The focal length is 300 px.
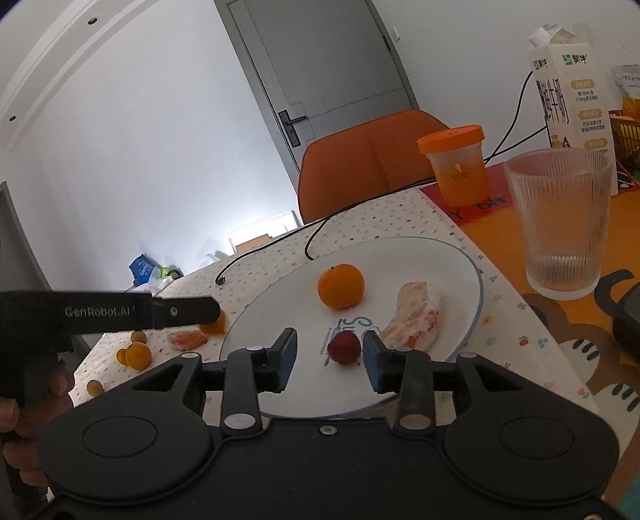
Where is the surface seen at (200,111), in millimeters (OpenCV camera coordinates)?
(-804, -956, 1566)

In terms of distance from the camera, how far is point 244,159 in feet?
5.615

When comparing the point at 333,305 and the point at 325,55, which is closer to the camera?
the point at 333,305

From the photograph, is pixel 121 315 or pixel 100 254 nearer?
pixel 121 315

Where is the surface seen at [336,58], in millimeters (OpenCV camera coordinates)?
(44, -1224, 1465)

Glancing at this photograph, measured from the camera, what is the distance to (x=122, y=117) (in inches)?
59.70

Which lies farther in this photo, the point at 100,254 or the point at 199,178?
the point at 100,254

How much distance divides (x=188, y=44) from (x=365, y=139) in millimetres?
1562

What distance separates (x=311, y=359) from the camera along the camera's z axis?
232mm

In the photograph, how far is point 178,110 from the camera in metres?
1.548

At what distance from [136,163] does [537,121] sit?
87.02 inches

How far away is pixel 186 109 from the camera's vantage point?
1550mm

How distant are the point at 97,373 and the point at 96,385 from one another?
0.334ft

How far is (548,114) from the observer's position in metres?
0.275

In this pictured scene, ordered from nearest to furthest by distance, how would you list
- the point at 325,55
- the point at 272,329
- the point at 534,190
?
the point at 534,190 < the point at 272,329 < the point at 325,55

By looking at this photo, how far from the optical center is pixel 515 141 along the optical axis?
0.836 meters

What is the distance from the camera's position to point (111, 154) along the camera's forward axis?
63.54 inches

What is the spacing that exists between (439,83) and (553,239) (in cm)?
136.8

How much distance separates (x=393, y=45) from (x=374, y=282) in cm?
178.2

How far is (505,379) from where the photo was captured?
7.0cm

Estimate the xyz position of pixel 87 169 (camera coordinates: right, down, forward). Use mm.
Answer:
(-1845, -729, 1633)

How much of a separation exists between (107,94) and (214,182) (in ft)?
3.769

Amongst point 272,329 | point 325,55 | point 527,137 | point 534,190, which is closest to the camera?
point 534,190
